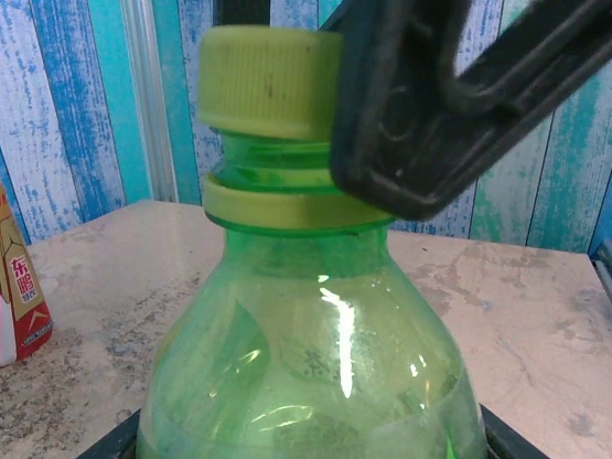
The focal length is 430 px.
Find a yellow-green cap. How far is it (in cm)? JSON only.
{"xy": [267, 83], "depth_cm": 5.7}
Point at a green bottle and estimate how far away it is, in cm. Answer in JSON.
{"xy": [311, 403], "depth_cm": 6.5}
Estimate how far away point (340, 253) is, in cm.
7.0
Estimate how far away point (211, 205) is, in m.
0.07
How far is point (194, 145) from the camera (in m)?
0.78
